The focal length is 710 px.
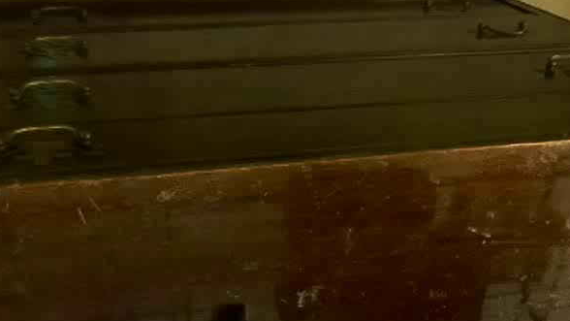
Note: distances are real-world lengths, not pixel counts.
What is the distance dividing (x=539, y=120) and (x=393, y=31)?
0.474m

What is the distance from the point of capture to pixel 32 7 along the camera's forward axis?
1202 millimetres

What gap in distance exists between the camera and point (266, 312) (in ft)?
1.872

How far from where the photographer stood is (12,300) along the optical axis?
51.4 centimetres

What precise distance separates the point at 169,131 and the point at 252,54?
1.097ft

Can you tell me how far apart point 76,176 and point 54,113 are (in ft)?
0.735

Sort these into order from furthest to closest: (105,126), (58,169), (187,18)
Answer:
(187,18)
(105,126)
(58,169)

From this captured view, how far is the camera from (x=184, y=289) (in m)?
0.542

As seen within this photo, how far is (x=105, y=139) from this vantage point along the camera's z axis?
0.627m

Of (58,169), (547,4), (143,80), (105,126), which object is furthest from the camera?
(547,4)

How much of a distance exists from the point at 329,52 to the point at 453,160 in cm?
44.5

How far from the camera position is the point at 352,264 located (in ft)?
1.878

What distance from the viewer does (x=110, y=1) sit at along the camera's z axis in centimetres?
123.3

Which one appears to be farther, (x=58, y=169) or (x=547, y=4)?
(x=547, y=4)

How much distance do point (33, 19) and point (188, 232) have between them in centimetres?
76.6

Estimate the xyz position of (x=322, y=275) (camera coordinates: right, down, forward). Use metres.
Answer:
(0.030, 0.094, 0.569)

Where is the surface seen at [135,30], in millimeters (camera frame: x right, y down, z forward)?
(-226, -194, 1114)

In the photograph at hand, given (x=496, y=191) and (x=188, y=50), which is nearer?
(x=496, y=191)

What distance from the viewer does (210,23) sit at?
3.821ft

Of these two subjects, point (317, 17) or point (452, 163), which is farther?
point (317, 17)

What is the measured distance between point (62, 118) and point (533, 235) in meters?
0.446

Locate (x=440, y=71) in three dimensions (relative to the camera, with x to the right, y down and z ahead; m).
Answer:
(0.190, -0.108, 0.877)

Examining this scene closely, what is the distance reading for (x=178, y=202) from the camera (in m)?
0.510
